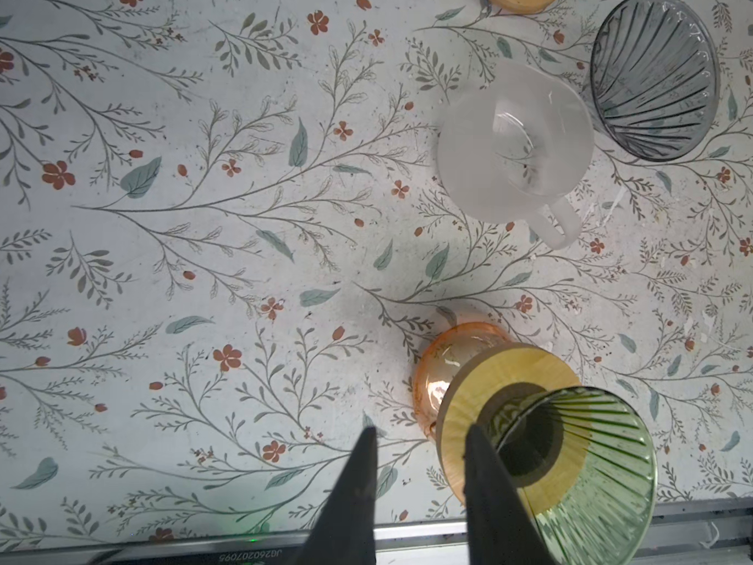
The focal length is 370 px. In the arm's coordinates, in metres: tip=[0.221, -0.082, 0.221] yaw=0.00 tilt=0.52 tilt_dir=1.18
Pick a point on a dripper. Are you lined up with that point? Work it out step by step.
Dripper: at (577, 466)
Spot straight below the gripper: (360, 307)
Offset right in the image ≈ 0.122 m
Offset up in the image ≈ -0.079 m
Image right, in the arm's axes = (cos(yaw), sin(yaw)) = (cos(0.00), sin(0.00)) = (1.000, 0.000)
Image up, in the arm's axes = (-sin(yaw), cos(yaw)) = (0.000, 1.000)
Move = offset right × image right + offset up × image up = 0.122 × (1.000, 0.000) + (-0.079) × (0.000, 1.000) = (0.122, -0.079) m
New position = tip + move = (0.221, -0.082) + (0.122, -0.079) = (0.343, -0.161) m
Distance to move = √(0.122² + (-0.079)²) = 0.145 m
Lined up (within 0.02 m)? 0.145 ≥ 0.02, so no
